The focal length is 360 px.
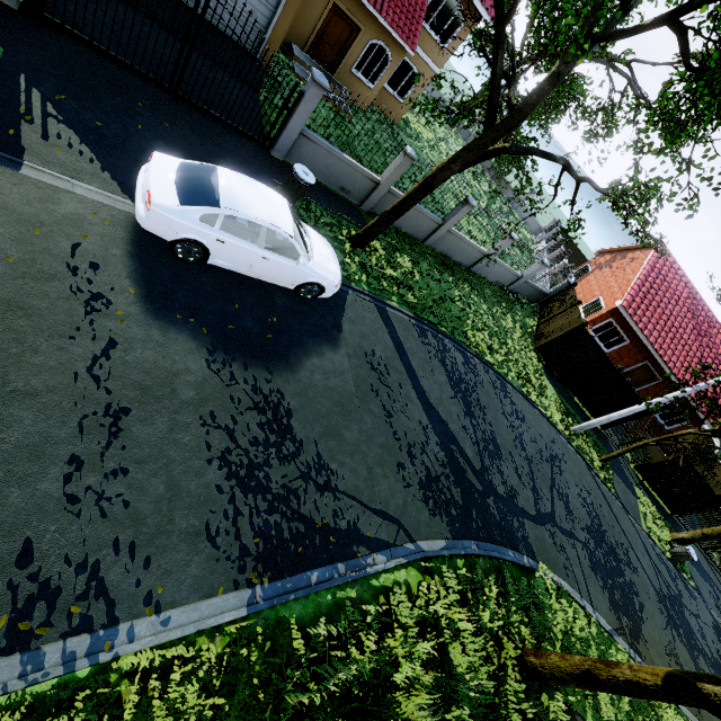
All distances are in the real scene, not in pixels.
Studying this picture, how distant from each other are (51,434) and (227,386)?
2.43m

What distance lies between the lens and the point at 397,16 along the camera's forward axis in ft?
49.8

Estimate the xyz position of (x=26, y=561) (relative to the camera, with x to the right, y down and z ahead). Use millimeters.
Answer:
(-3565, 2146, 3848)

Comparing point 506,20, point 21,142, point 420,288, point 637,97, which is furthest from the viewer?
point 637,97

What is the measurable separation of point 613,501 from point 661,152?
14480 mm

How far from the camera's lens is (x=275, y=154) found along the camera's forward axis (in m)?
10.9

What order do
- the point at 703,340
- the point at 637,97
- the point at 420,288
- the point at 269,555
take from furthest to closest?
the point at 637,97 → the point at 703,340 → the point at 420,288 → the point at 269,555

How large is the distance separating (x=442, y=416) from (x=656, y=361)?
1959 centimetres

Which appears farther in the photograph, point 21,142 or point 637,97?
point 637,97

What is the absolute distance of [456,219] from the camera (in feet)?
48.6

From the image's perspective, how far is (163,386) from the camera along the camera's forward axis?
18.5 feet

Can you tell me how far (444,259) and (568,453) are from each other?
10.00 m

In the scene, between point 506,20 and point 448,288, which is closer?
point 506,20

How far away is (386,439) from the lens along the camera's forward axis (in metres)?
8.39

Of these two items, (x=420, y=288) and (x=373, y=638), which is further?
(x=420, y=288)

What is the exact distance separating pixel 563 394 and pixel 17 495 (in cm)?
2025

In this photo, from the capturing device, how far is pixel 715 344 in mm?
23250

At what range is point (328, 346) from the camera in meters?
8.60

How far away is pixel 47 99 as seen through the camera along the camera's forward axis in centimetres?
665

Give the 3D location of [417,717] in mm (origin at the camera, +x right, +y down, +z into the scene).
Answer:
(874, 5478, 5539)

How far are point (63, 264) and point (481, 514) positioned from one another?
10.2m

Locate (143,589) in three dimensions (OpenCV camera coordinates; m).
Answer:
(-2.62, 2.77, 4.36)

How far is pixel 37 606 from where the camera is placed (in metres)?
3.76
